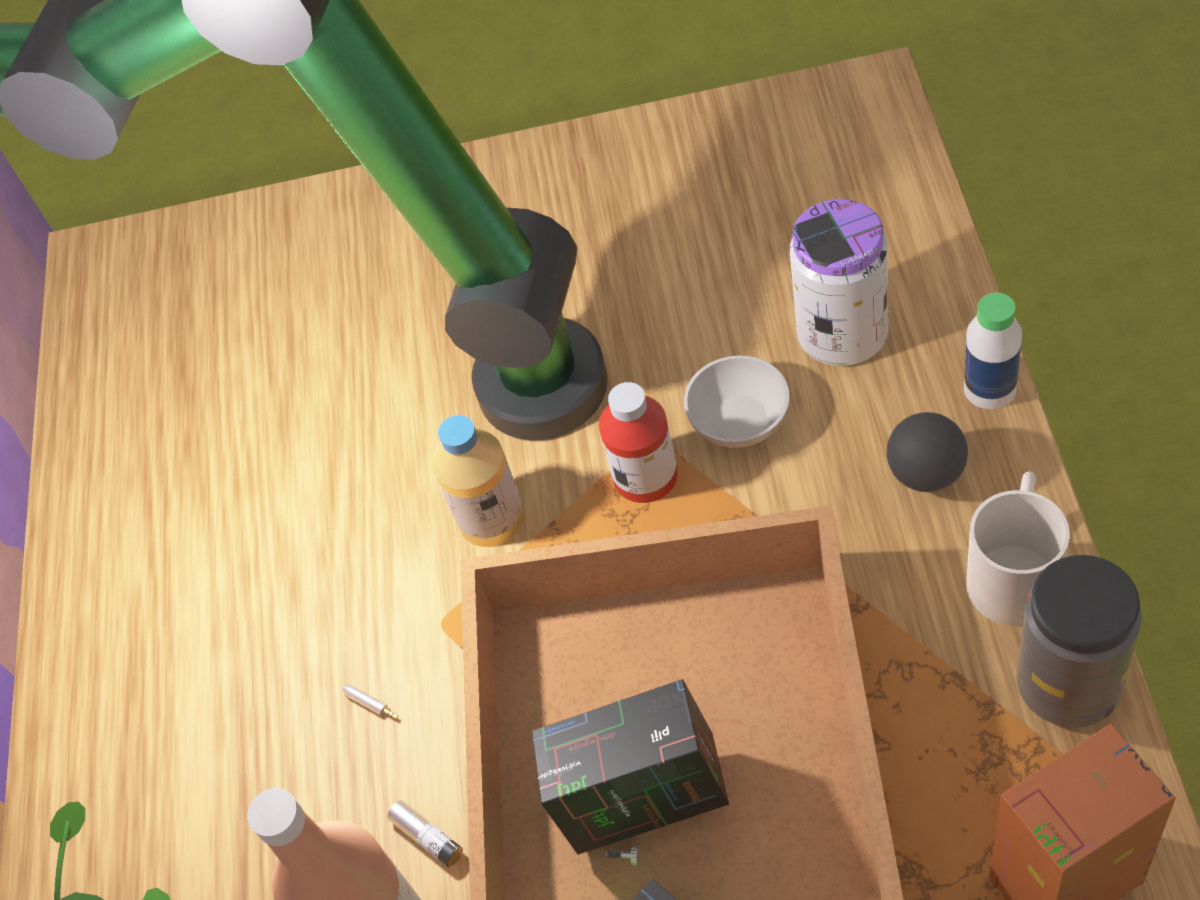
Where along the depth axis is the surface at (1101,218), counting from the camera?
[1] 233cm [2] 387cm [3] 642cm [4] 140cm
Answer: 1
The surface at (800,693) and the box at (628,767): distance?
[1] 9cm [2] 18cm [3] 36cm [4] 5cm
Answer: 2
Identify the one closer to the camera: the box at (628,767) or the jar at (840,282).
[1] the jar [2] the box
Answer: 2
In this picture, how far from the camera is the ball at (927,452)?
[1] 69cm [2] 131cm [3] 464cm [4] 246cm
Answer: 2
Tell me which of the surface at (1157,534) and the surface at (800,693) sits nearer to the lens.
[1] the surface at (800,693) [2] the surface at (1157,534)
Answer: 1
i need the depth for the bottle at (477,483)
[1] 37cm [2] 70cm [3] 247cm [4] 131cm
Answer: 4
